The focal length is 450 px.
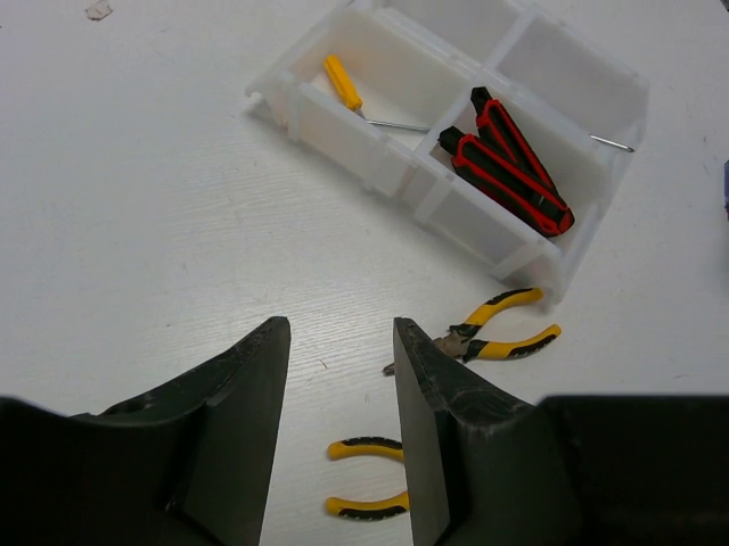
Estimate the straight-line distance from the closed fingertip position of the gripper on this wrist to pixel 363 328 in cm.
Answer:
24.0

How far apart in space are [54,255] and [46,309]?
0.156 ft

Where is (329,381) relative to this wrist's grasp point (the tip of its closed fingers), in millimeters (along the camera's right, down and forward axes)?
(-16, 69, 218)

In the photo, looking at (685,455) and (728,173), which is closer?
(685,455)

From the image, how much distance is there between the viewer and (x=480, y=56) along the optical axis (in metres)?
0.499

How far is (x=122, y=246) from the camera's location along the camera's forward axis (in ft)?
1.252

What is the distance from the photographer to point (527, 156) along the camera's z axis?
41.0 cm

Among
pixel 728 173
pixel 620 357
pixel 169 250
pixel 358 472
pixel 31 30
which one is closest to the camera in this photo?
pixel 358 472

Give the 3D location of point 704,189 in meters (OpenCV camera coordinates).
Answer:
(0.399, -0.101, 0.506)

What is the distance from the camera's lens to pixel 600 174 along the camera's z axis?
398 millimetres

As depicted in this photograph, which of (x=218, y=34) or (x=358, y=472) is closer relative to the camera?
(x=358, y=472)

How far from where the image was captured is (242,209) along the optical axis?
0.410m

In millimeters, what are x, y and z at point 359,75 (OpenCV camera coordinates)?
(4, -215, 473)

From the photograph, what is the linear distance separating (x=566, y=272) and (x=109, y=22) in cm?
51.9

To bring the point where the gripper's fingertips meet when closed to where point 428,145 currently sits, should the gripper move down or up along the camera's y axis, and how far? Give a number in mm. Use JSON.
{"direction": "up", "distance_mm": 125}

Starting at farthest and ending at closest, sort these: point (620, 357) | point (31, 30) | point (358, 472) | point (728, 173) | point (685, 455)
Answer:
point (728, 173) > point (31, 30) > point (620, 357) > point (358, 472) > point (685, 455)

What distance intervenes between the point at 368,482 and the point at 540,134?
333mm

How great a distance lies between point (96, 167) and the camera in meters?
0.403

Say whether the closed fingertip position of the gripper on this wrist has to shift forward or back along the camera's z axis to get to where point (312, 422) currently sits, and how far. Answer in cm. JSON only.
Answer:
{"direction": "forward", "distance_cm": 20.5}

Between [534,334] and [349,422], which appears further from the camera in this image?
[534,334]

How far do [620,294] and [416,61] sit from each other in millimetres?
301

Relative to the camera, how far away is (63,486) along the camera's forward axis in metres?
0.042

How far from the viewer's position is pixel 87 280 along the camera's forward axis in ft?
1.204

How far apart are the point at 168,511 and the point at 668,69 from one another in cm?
72.9

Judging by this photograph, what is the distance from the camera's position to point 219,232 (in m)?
0.399

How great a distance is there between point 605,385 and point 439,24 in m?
0.420

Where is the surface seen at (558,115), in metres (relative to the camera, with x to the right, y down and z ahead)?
(0.184, -0.147, 0.402)
